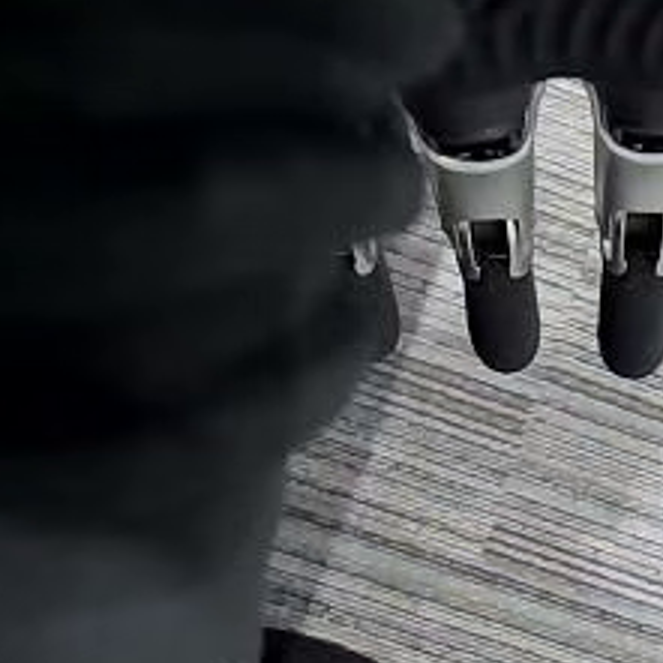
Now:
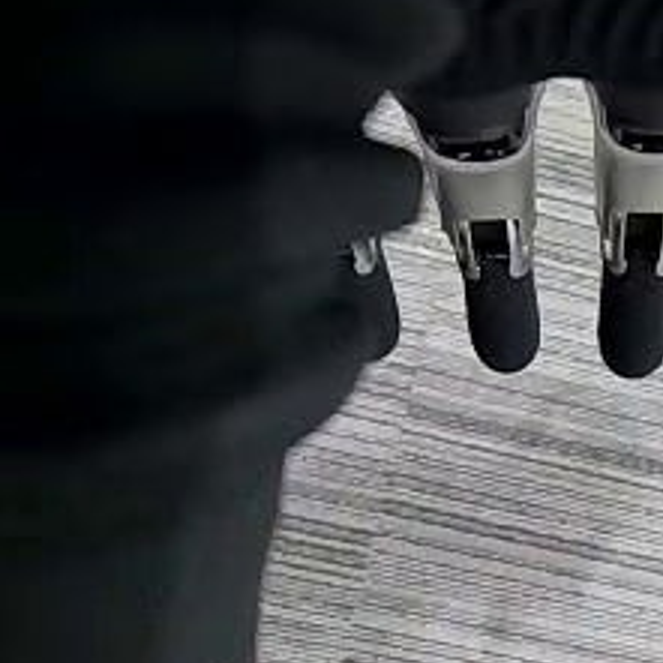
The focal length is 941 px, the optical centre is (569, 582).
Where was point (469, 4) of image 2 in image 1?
on the gripper
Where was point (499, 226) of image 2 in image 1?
on the gripper
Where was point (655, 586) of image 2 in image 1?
out of view
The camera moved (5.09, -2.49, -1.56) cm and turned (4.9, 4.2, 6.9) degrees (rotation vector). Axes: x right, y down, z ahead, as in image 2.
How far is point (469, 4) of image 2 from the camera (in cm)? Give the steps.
In image 1: it moves with the camera, so can't triangulate
Depth ~ 6.3 cm
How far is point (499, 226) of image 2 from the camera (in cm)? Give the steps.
In image 1: it moves with the camera, so can't triangulate
Depth ~ 16.7 cm
